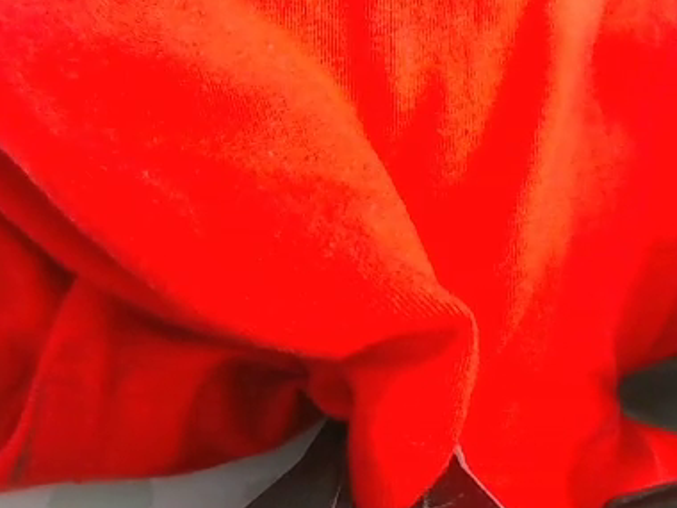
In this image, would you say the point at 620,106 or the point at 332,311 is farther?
the point at 620,106

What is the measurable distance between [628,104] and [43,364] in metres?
0.16

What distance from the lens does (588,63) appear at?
0.17 metres

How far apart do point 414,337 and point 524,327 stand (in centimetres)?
7.0

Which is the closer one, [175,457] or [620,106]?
[175,457]

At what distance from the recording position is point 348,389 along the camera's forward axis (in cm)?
11.4

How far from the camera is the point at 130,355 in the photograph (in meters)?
0.11

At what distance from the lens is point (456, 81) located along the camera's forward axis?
0.14 m

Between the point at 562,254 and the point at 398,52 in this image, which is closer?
the point at 398,52

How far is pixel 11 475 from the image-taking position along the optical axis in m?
0.10

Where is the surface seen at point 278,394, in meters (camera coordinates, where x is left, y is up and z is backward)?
(0.011, -0.026, -0.127)

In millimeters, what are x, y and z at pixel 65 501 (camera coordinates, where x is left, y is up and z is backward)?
(43, -40, -114)

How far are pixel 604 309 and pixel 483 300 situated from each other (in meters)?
0.06

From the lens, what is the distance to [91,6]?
100 millimetres

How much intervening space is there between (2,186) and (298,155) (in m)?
0.04

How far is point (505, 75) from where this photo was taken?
15.1 cm

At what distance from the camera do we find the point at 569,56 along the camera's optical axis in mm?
159

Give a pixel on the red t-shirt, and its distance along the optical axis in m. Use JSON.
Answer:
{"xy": [296, 139], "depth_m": 0.112}
